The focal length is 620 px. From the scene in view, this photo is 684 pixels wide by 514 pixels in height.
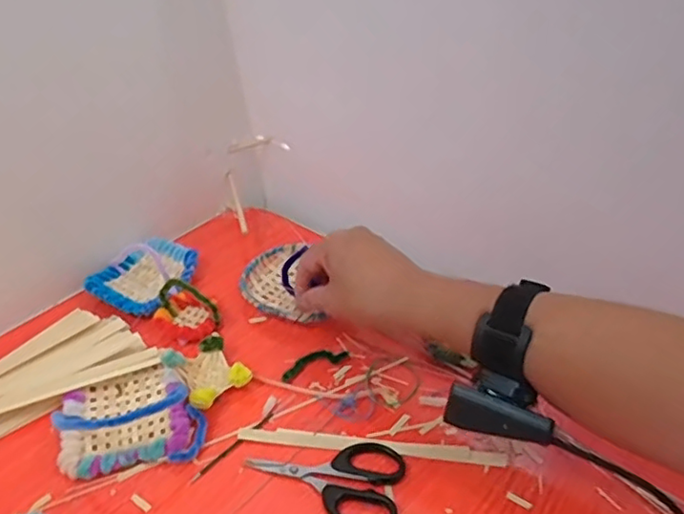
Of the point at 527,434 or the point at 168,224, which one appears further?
the point at 168,224

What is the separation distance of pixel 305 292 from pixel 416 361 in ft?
0.364

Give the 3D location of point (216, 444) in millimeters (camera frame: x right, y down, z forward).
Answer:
(-94, 140, 461)

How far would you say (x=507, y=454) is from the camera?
0.454 m

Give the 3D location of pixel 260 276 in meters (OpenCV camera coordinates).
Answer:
(-0.080, 0.019, 0.609)

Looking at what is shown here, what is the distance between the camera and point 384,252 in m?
0.456

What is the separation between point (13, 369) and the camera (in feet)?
1.694

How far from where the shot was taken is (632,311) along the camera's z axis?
372 millimetres

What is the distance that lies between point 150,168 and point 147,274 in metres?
0.108

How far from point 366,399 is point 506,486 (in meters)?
0.121

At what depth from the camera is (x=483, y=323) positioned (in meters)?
0.405

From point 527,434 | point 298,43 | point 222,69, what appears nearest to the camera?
point 527,434

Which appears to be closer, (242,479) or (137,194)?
(242,479)

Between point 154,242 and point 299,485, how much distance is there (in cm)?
31.5

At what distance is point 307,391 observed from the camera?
1.642 ft

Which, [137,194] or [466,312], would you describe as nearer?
[466,312]

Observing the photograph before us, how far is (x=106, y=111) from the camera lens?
59.3 cm

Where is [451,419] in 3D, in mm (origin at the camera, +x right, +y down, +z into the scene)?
(75, 111, 421)

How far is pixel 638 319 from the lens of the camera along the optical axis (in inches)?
14.33

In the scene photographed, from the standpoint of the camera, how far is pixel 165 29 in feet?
1.959

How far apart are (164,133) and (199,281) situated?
6.15 inches

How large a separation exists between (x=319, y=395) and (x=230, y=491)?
0.102m

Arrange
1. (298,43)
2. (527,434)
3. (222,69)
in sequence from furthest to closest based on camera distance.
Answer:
(222,69)
(298,43)
(527,434)
